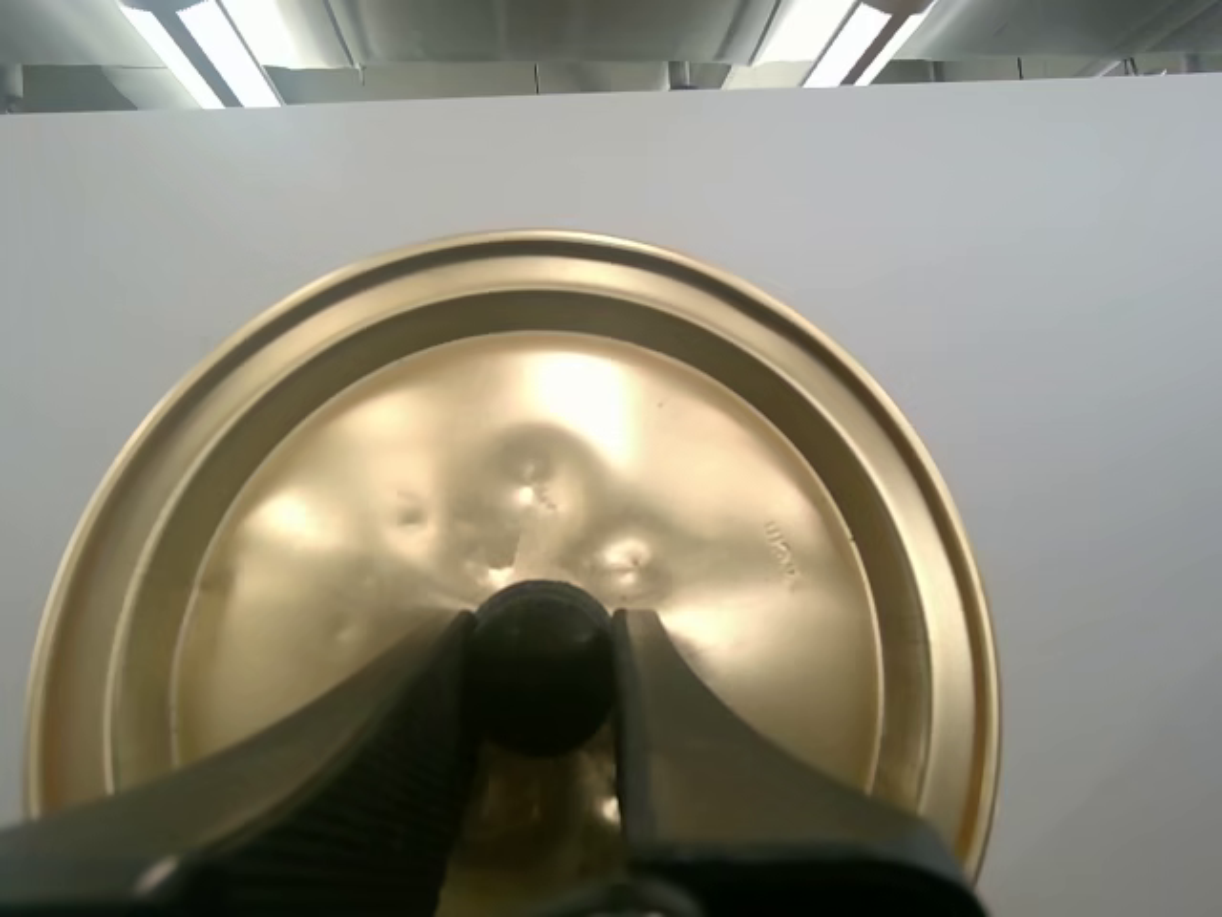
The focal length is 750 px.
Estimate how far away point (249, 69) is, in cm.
230.1
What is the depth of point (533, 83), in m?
2.783
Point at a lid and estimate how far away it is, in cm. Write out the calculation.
Location: (464, 419)
Endpoints: (88, 510), (972, 563)
Apparent size = √((972 − 88)² + (563 − 510)²) = 886 px
Real size ≈ 16.7 cm
Distance = focal length × real size / apparent size = 750 × 16.7 / 886 = 14.1 cm
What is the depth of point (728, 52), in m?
2.595
